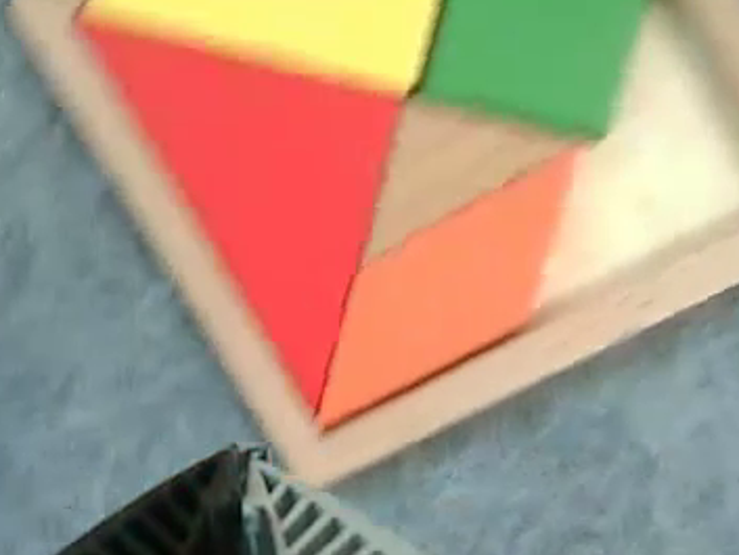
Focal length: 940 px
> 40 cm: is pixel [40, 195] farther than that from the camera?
No.
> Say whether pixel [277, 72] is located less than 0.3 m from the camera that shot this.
Yes.
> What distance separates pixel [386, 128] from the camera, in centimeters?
Estimated at 18.7 cm.
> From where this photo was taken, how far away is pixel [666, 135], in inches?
It's roughly 7.6 in from the lens.
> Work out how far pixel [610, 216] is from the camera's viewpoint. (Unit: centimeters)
Somewhere near 19.4 cm.
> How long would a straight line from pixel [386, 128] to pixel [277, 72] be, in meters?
roughly 0.024 m
